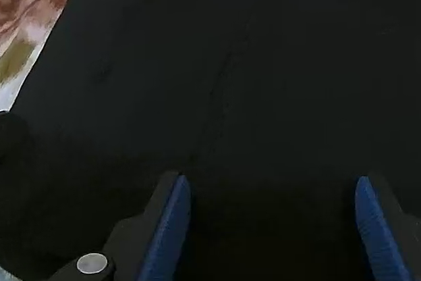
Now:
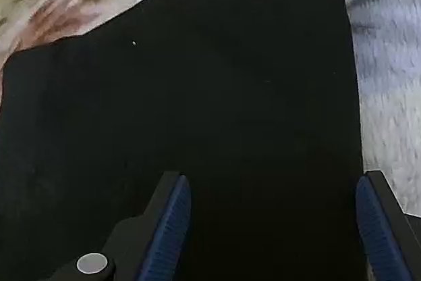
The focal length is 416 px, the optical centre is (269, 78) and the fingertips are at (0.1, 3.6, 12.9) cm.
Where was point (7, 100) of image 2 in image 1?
[72, 9]
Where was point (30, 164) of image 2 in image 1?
[78, 80]
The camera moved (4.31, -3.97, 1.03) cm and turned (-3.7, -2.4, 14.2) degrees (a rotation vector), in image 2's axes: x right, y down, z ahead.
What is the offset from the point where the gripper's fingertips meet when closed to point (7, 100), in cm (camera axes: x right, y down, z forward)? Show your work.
Same point in image 1: (72, 9)
Lens distortion: too large to triangulate
Estimated depth ≈ 21.4 cm
Right of the camera ≈ -15.8 cm
Down from the camera ≈ 1.3 cm
Offset = (right, down, depth) - fingertips = (-15.8, 1.3, 21.4) - (0.1, 3.6, 12.9) = (-15.9, -2.3, 8.5) cm
Would the fingertips close on that exact spot? no
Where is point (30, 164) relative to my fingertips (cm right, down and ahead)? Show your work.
Same point in image 1: (78, 80)
Lens distortion: too large to triangulate
Estimated depth ≈ 18.2 cm
Right of the camera ≈ -12.1 cm
Down from the camera ≈ 4.4 cm
Offset = (right, down, depth) - fingertips = (-12.1, 4.4, 18.2) - (0.1, 3.6, 12.9) = (-12.2, 0.8, 5.3) cm
Would the fingertips close on that exact spot? no
